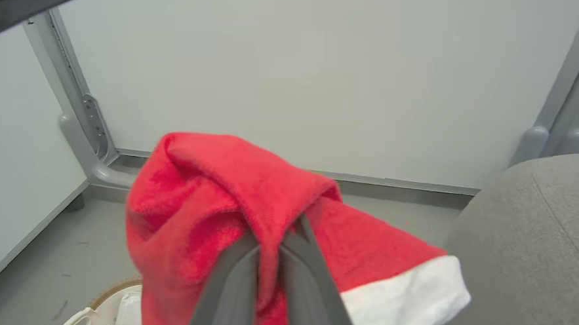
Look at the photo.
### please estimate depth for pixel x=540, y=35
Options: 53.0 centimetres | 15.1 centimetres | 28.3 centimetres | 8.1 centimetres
53.0 centimetres

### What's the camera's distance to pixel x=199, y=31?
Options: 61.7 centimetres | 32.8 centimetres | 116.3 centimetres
61.7 centimetres

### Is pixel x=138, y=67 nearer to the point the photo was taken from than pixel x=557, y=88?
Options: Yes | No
No

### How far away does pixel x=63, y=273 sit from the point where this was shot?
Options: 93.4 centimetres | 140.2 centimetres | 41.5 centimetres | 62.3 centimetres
62.3 centimetres

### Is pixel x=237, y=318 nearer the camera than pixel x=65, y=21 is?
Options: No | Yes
Yes

